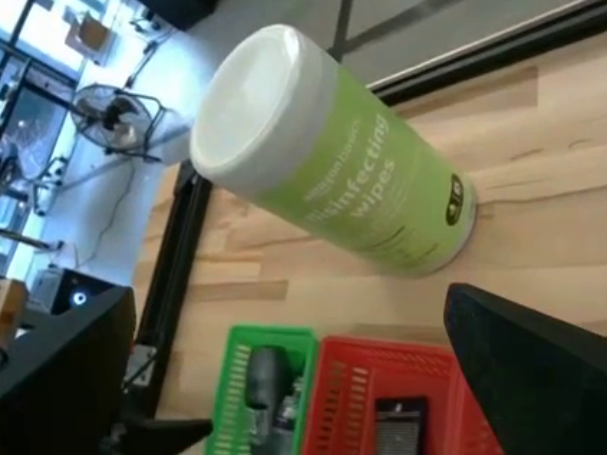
The distance from the camera to the point at <345, 29> is 212.0 centimeters.
In this image, the depth of the point at <449, 234> is roughly 36.8 centimeters.
From where the picture was taken, the point at <256, 177> is about 27.4 centimeters away.
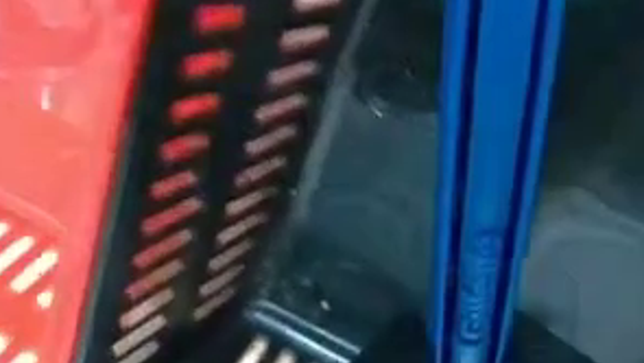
The distance from the camera to the point at <636, 1> is 11.3 centimeters.
In this image, the depth of the point at <531, 309> is roughly 14.1 centimeters.
From where the picture was taken, the point at <57, 250> is about 17.6 centimeters away.
